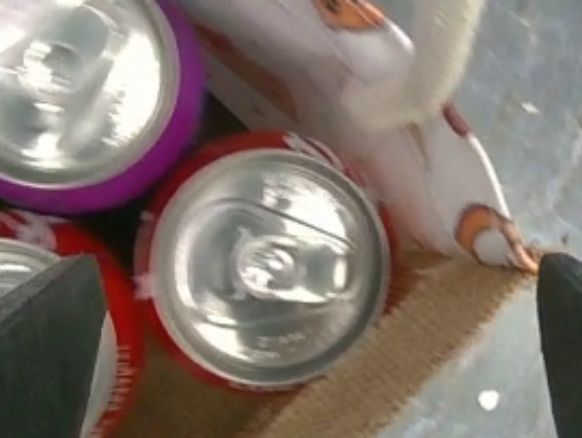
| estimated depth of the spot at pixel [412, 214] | 19.7 centimetres. |
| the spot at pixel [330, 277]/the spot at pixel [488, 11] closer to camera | The spot at pixel [330, 277]. |
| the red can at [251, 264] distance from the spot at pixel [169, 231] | 2.0 centimetres. |
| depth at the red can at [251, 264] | 19.1 centimetres. |
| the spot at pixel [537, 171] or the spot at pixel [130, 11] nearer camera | The spot at pixel [130, 11]. |
